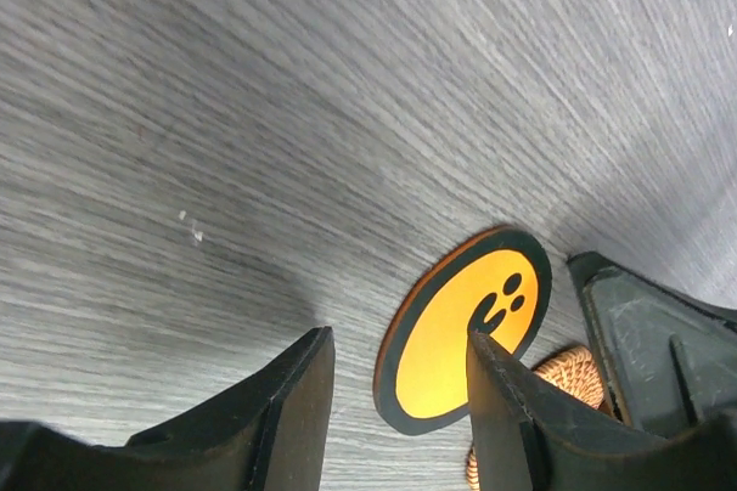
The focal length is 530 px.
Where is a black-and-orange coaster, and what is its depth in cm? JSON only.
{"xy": [484, 291], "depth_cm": 19.0}
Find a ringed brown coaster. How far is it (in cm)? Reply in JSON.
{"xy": [567, 370], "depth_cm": 25.4}
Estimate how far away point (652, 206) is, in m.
0.236
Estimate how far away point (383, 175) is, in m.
0.141
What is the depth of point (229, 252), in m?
0.126
